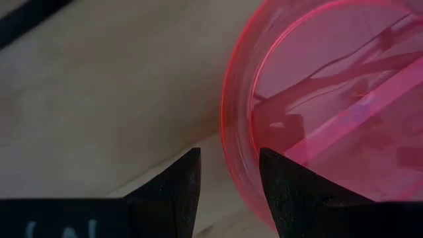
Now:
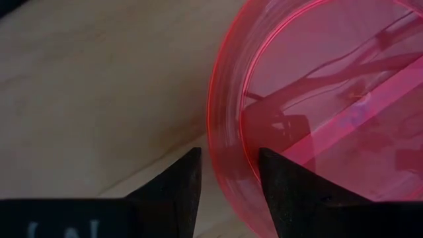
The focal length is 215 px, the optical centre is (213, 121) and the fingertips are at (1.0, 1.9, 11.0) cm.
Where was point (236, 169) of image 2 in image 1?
[247, 165]
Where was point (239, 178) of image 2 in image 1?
[248, 174]
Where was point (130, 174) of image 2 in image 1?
[146, 170]
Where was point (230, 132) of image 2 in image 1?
[241, 131]
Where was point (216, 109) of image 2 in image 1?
[228, 109]
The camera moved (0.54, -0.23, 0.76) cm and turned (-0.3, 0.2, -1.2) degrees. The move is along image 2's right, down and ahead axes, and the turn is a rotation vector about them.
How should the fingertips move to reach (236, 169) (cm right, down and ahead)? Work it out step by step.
Match in image 1: (247, 165)
Lens distortion: small
Without the rotation = (247, 165) rotated by (0.3, -0.2, 1.2) degrees = (245, 164)
Shift in x = 245 - 236 = 9 px, too small to triangulate
Estimated depth: about 11.9 cm
Right of the camera = (x - centre x) * depth / focal length = (236 - 213) * 11.9 / 215 = 1.3 cm
Down from the camera = (y - centre y) * depth / focal length = (169 - 121) * 11.9 / 215 = 2.7 cm
Offset = (right, down, depth) - fingertips = (1.3, 2.7, 11.9) - (1.0, 1.9, 11.0) = (0.3, 0.8, 0.9) cm
Between the fingers? maybe
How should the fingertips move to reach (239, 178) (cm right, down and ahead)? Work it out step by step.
Match in image 1: (248, 174)
Lens distortion: small
Without the rotation = (248, 174) rotated by (0.3, -0.2, 1.2) degrees = (246, 173)
Shift in x = 246 - 239 = 7 px, too small to triangulate
Estimated depth: about 12.0 cm
Right of the camera = (x - centre x) * depth / focal length = (239 - 213) * 12.0 / 215 = 1.5 cm
Down from the camera = (y - centre y) * depth / focal length = (178 - 121) * 12.0 / 215 = 3.2 cm
Offset = (right, down, depth) - fingertips = (1.5, 3.2, 12.0) - (1.0, 1.9, 11.0) = (0.5, 1.3, 1.0) cm
Between the fingers? maybe
